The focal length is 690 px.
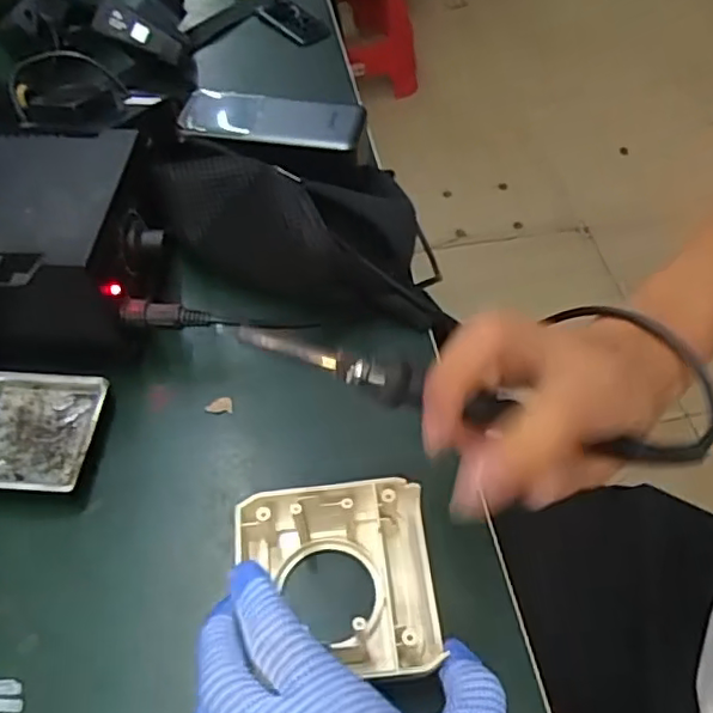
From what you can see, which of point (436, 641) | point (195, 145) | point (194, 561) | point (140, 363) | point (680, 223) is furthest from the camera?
point (680, 223)

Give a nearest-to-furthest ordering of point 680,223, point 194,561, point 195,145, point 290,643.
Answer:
point 290,643
point 194,561
point 195,145
point 680,223

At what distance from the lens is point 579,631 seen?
54.6cm

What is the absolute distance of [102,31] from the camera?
56.1 cm

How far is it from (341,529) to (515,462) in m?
0.14

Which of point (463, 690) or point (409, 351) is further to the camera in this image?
point (409, 351)

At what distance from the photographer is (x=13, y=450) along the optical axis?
0.38 m

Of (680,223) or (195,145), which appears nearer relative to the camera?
(195,145)

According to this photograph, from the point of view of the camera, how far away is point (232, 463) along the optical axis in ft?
1.25

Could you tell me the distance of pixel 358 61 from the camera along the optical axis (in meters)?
1.87

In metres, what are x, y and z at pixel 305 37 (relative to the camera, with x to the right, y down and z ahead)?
(-0.047, -0.295, 0.637)

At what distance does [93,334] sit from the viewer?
15.90 inches

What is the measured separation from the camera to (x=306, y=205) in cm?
41.7

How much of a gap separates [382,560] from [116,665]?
0.434ft

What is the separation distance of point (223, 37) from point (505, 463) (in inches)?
21.62

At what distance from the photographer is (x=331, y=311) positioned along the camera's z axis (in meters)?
0.43

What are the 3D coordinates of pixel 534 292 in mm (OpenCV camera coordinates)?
(396, -143, 1535)

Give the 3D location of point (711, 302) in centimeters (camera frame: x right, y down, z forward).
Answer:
(18.8, -2.9, 36.4)

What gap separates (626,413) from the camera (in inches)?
10.92

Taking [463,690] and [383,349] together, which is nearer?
[463,690]

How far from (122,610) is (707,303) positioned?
1.101 ft

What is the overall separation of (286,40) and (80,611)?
1.705ft

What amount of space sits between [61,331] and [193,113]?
183 millimetres
